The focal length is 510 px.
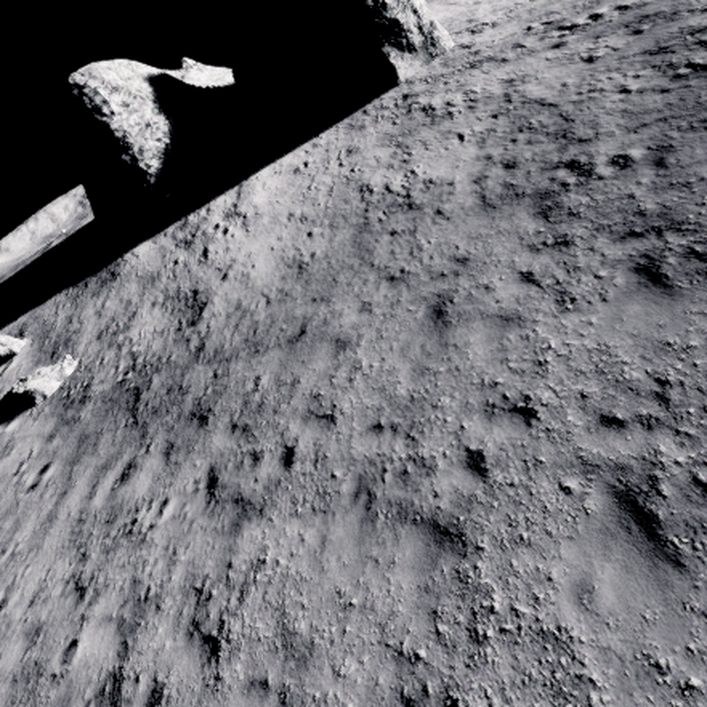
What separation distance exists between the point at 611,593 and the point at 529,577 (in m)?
0.93

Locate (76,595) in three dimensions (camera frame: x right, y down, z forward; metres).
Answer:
(-5.33, 4.71, 10.83)

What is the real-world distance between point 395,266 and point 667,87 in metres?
7.92

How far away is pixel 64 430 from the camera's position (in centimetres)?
1642

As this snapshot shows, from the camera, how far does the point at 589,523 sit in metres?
5.87

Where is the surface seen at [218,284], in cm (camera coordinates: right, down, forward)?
(-460, -244, 1853)

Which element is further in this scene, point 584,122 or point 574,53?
point 574,53

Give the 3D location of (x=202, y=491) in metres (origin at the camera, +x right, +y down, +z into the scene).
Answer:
(-3.01, 2.80, 10.97)

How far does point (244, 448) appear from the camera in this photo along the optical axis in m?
11.2

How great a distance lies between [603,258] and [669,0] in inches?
495

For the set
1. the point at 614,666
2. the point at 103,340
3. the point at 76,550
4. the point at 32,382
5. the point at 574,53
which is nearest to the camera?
the point at 614,666

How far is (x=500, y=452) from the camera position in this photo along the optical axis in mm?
7329

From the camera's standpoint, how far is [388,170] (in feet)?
58.3

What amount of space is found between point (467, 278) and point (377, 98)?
699 inches

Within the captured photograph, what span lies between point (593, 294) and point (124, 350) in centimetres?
1551

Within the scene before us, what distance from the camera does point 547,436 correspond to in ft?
23.1

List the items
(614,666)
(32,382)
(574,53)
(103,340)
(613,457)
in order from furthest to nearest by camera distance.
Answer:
(103,340) → (32,382) → (574,53) → (613,457) → (614,666)

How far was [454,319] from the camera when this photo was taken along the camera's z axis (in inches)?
399

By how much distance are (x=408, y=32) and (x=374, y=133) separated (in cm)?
723

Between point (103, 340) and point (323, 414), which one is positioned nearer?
point (323, 414)

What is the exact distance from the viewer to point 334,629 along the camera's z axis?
7016 mm

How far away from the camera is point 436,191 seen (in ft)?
48.2
